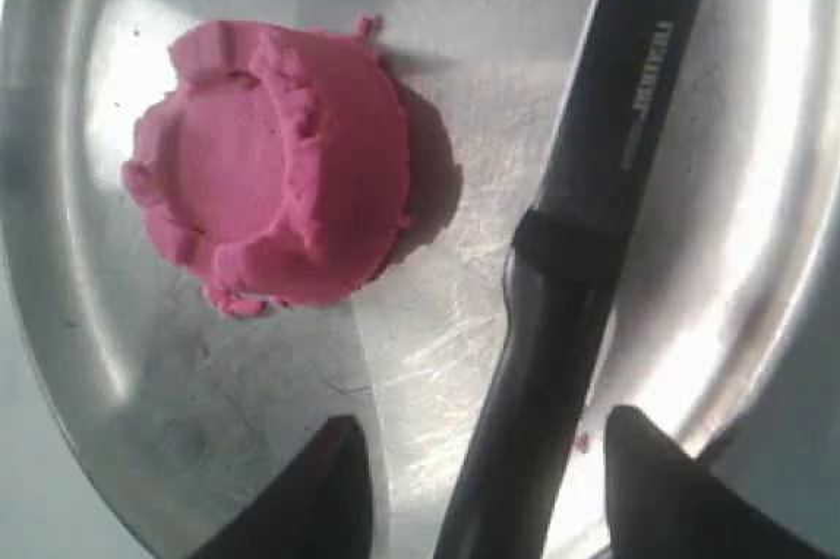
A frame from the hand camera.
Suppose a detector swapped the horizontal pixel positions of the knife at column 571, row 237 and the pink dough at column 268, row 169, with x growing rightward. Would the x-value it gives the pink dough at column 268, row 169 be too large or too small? Too large
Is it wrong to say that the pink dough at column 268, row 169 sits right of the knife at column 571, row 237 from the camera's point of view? Yes
